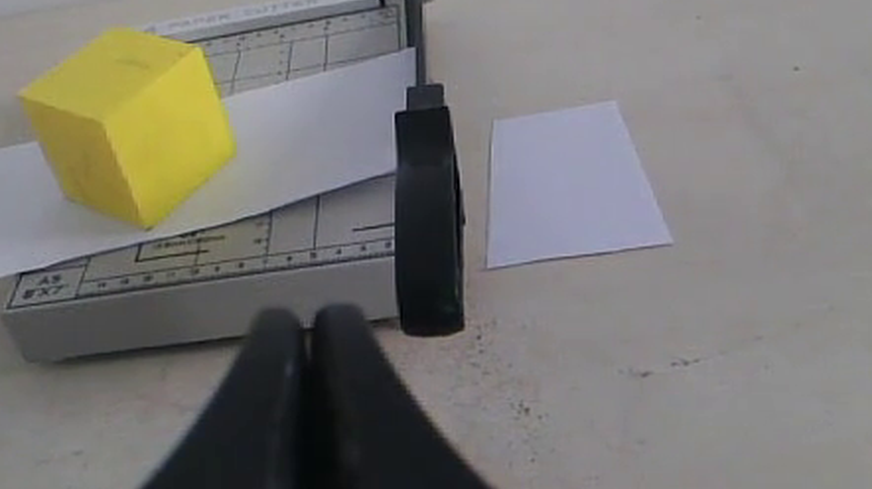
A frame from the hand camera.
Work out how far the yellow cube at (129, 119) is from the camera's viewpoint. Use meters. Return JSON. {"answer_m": 0.404}
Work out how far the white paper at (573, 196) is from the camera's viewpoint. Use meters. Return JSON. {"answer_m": 0.440}
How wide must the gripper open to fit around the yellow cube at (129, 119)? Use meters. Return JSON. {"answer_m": 0.085}
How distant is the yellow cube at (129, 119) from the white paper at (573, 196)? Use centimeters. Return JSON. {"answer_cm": 20.0}
